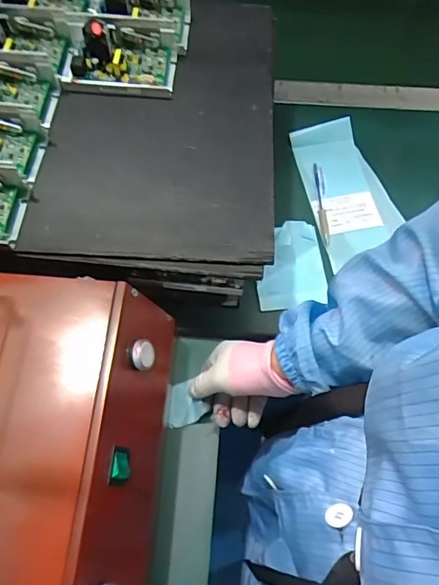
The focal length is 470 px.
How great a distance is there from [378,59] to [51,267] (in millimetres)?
923

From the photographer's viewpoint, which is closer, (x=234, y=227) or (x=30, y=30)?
(x=234, y=227)

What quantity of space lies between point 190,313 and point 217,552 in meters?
0.768

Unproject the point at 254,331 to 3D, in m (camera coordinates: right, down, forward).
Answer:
(0.045, 0.051, 0.602)

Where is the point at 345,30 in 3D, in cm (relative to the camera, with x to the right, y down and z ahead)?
(26.6, -55.5, 98.5)

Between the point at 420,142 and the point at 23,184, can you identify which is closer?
the point at 23,184

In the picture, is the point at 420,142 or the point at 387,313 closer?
the point at 387,313

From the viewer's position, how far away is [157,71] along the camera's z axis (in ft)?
1.840

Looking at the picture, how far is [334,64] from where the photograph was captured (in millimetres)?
1097

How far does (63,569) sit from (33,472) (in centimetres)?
7.4

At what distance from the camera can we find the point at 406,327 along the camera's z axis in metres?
0.387

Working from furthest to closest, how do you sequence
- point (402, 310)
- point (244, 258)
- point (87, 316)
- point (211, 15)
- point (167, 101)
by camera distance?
point (211, 15) → point (167, 101) → point (244, 258) → point (87, 316) → point (402, 310)

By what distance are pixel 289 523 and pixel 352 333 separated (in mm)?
174

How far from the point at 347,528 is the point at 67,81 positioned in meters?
0.546

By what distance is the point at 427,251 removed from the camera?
1.193 feet

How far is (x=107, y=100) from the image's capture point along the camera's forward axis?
0.558 meters

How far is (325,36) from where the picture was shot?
3.328 feet

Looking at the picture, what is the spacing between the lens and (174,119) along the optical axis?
1.814 feet

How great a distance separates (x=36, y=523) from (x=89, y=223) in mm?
280

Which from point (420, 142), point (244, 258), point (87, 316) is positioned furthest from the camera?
point (420, 142)

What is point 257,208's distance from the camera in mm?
501

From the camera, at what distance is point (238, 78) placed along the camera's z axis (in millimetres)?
573

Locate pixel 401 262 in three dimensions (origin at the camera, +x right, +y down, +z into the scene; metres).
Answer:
(0.152, -0.026, 0.390)
